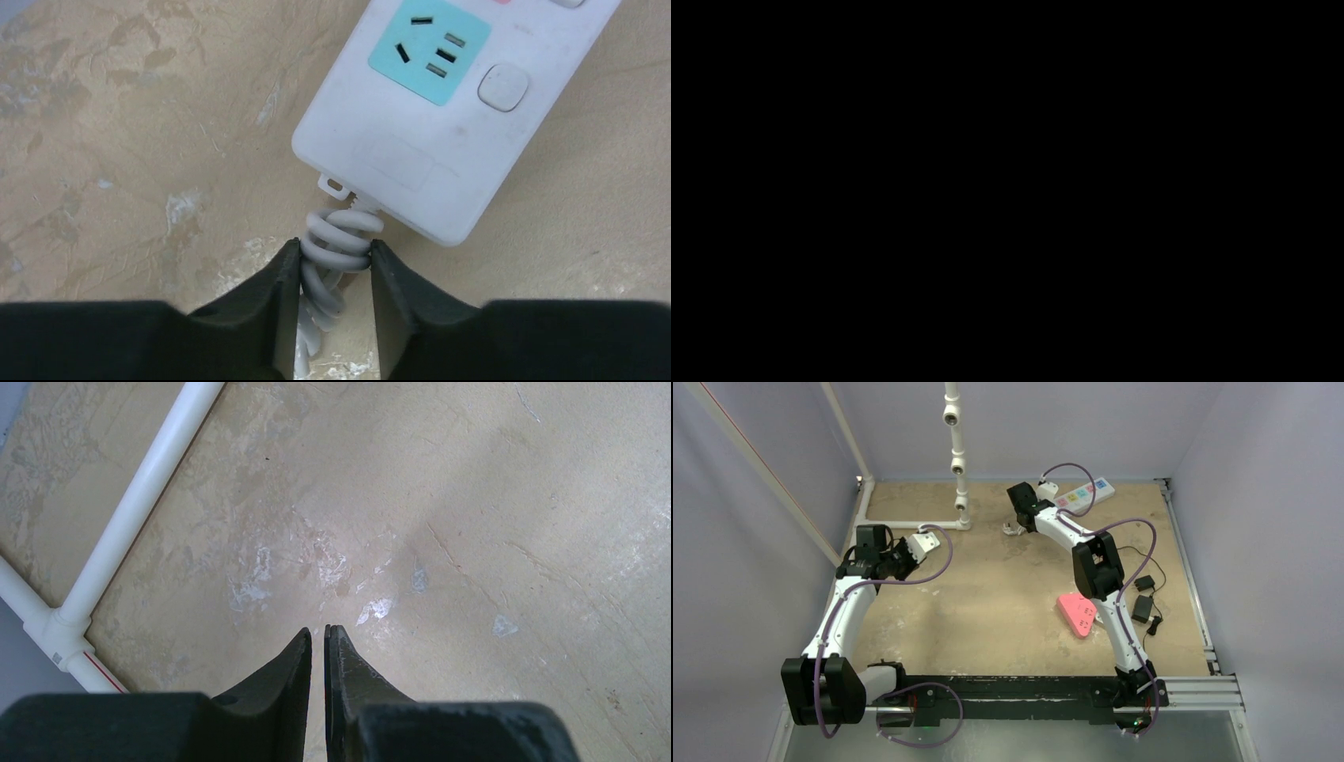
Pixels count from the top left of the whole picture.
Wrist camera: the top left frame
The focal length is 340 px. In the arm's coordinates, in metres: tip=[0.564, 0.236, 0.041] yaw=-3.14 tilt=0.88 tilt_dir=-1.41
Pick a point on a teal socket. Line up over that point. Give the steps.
Teal socket: at (430, 49)
Spot straight below the gripper: (337, 255)
Error right in the picture ~ 0.038 m
Error up in the picture ~ 0.079 m
Picture right, in the arm's axes = (cos(yaw), sin(yaw)) = (cos(-3.14), sin(-3.14)) = (-1.000, -0.002)
Picture up, in the arm's axes = (-sin(yaw), cos(yaw)) = (0.002, -1.000)
Move = error right * picture right + error up * picture up = 0.038 * (-1.000, -0.002) + 0.079 * (0.002, -1.000) = (-0.038, -0.079) m
Goal = tip + move = (0.564, 0.236) + (-0.038, -0.079) = (0.526, 0.157) m
Length of the move = sqrt((-0.038)**2 + (-0.079)**2) = 0.088 m
Lined up before the move (within 0.02 m)? 0.088 >= 0.02, so no
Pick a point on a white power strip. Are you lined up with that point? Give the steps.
White power strip: at (443, 119)
Spot straight below the gripper: (337, 255)
Error right in the picture ~ 0.043 m
Error up in the picture ~ 0.053 m
Picture right, in the arm's axes = (cos(yaw), sin(yaw)) = (cos(-3.14), sin(-3.14)) = (-1.000, -0.002)
Picture up, in the arm's axes = (-sin(yaw), cos(yaw)) = (0.002, -1.000)
Move = error right * picture right + error up * picture up = 0.043 * (-1.000, -0.002) + 0.053 * (0.002, -1.000) = (-0.043, -0.053) m
Goal = tip + move = (0.564, 0.236) + (-0.043, -0.053) = (0.521, 0.183) m
Length of the move = sqrt((-0.043)**2 + (-0.053)**2) = 0.068 m
Lined up (within 0.02 m)? 0.068 >= 0.02, so no
